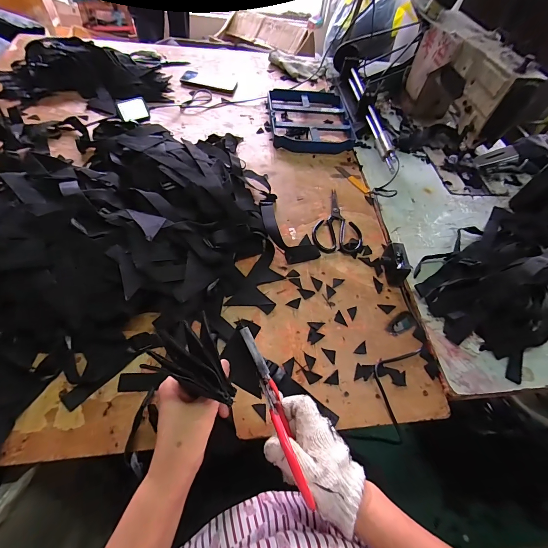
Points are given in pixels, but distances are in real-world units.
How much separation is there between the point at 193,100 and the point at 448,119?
2.497 ft

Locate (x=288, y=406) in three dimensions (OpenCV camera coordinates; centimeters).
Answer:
(1.8, 15.9, 35.7)

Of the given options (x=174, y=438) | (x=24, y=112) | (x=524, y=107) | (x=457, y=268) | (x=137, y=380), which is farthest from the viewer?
(x=24, y=112)

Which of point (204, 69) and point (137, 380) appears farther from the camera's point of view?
point (204, 69)

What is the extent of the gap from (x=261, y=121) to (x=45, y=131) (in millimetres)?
530

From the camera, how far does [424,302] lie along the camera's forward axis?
55.9 cm

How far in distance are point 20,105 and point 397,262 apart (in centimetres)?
98.2

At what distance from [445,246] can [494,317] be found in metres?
0.188

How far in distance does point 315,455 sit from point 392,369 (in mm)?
246

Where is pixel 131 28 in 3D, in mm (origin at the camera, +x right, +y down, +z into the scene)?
(-900, -1554, 1922)

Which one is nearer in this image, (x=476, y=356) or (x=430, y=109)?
(x=476, y=356)

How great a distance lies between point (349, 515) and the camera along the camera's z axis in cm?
29.5

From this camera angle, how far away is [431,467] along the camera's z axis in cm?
101.4

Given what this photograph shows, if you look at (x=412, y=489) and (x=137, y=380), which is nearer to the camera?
(x=137, y=380)

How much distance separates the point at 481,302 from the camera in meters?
0.517

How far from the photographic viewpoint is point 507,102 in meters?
0.636

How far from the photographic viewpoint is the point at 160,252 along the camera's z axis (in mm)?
486

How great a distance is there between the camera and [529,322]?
0.512m

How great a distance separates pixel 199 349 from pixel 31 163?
1.478 feet

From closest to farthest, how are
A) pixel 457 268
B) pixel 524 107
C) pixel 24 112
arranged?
pixel 457 268 → pixel 524 107 → pixel 24 112

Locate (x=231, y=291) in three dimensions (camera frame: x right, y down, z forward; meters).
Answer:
(-0.075, 0.031, 0.537)

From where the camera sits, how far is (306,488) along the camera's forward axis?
11.22 inches

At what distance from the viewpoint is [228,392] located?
0.947 ft
